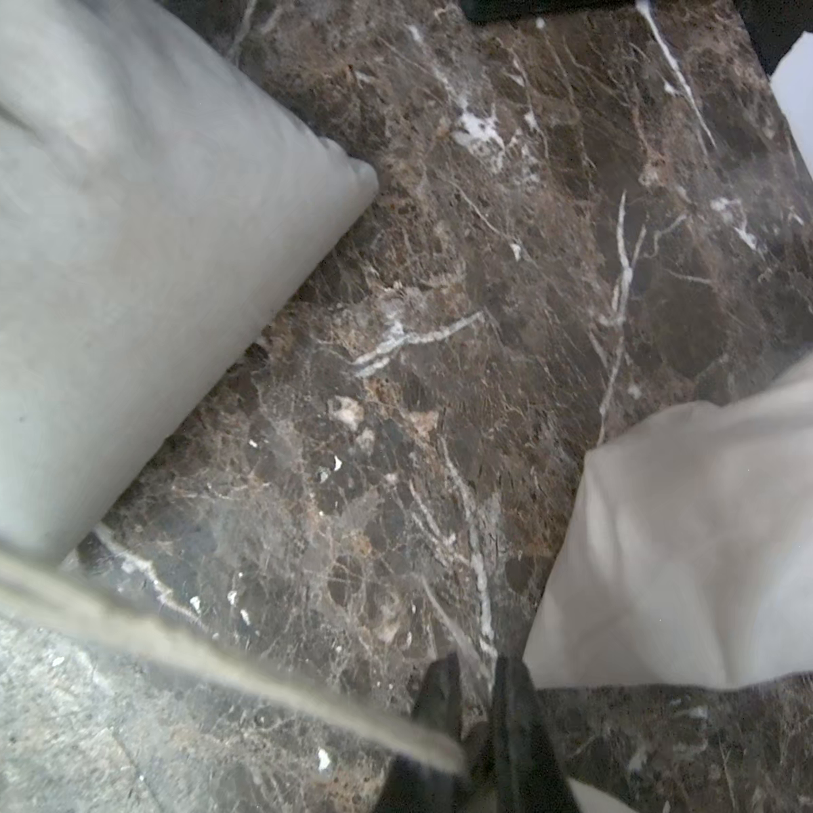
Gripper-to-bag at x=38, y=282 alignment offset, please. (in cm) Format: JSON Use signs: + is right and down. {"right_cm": -9.7, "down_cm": -6.8}
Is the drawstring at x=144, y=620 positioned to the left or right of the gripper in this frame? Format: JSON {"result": "left"}
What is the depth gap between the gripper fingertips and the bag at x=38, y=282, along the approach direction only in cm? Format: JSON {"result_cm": 3.9}
